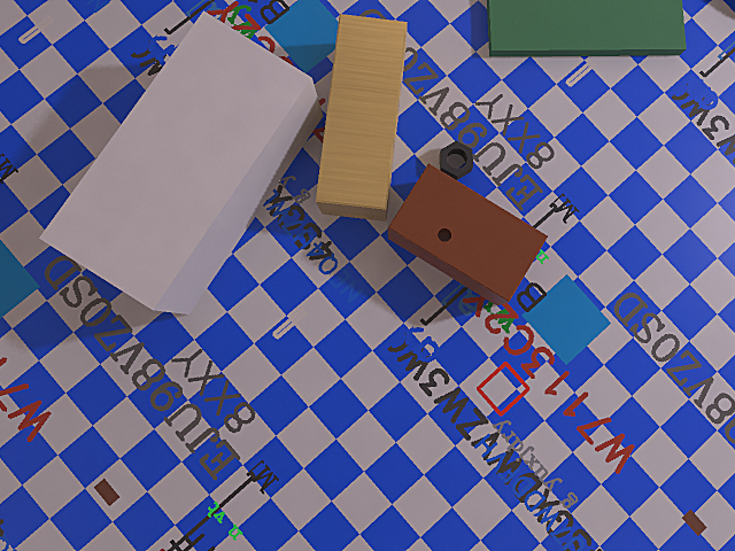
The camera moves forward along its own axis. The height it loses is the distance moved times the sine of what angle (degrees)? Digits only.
83
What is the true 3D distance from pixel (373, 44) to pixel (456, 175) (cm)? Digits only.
7
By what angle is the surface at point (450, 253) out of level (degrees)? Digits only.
0
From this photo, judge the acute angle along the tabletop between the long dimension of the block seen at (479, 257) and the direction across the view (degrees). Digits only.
32
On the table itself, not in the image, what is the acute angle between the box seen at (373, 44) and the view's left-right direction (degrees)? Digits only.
83
